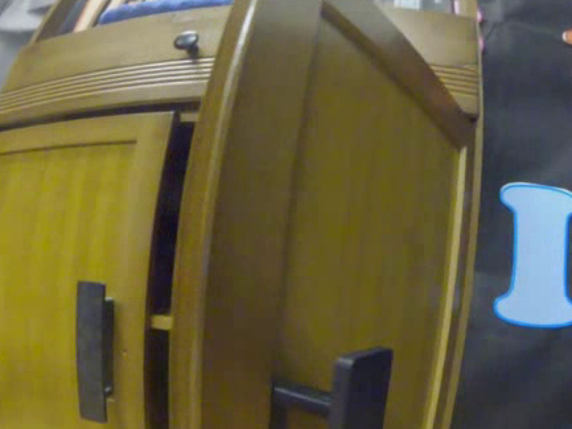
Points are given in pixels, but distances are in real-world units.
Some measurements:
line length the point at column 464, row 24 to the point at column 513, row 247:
49.7 cm
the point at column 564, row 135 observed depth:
73.7 cm
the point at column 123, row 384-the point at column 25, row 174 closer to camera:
the point at column 123, row 384
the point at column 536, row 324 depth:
65.6 cm
